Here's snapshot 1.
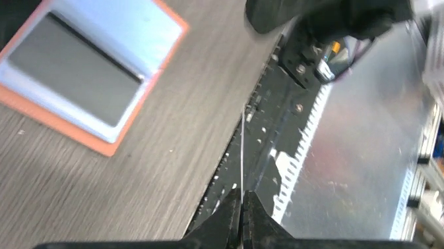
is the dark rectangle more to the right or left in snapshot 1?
left
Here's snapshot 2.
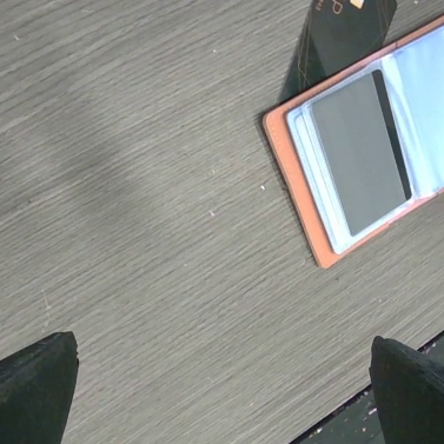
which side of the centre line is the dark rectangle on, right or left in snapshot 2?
right
